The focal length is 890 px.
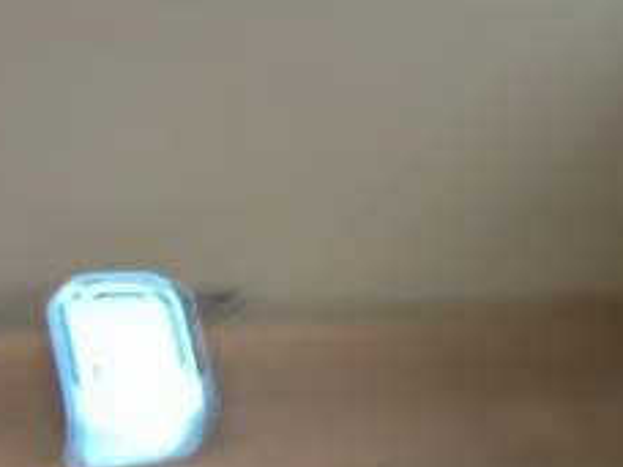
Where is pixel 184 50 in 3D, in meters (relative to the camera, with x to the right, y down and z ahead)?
(-0.086, -0.127, 0.647)

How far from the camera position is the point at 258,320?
84.9 centimetres

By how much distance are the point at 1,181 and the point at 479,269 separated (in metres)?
0.49

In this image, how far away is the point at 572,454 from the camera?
0.84 metres

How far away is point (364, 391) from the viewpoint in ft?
2.69

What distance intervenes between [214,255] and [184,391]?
0.508ft

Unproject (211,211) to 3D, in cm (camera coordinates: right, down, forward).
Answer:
(-7.9, -1.7, 75.3)

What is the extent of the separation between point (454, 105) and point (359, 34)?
12.9cm

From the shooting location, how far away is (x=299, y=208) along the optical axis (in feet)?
2.58

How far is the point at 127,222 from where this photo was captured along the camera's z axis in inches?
28.81

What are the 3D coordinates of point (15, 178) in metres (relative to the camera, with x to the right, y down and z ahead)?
(-0.208, -0.037, 0.669)

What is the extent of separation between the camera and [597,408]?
906 mm

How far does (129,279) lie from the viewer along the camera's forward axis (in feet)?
2.33

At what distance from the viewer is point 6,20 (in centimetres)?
58.9

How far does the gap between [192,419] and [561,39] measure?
1.460 ft

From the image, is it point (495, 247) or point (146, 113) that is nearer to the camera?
point (146, 113)

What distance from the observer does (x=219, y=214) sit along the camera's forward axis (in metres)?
0.76

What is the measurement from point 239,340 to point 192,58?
278 mm

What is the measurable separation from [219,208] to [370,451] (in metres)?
0.24

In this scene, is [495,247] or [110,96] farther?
[495,247]
